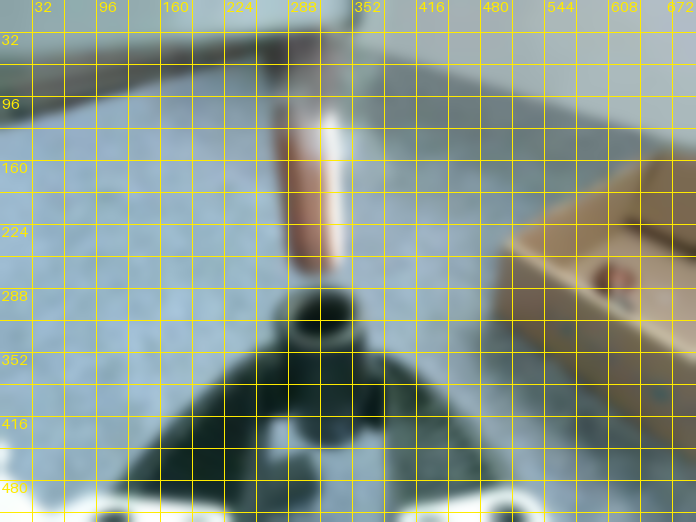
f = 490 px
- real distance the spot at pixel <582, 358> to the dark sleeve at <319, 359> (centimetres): 18.3
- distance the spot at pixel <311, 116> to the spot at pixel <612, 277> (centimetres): 25.3
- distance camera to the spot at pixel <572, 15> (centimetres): 44.9
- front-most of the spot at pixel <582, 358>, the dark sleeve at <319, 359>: dark sleeve at <319, 359>
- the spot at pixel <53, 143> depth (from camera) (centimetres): 48.8
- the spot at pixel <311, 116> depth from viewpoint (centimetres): 7.0
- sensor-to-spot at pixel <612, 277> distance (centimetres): 27.3
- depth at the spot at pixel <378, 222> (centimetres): 35.7
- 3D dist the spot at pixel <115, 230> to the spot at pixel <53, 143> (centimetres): 19.7
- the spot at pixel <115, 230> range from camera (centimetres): 36.5
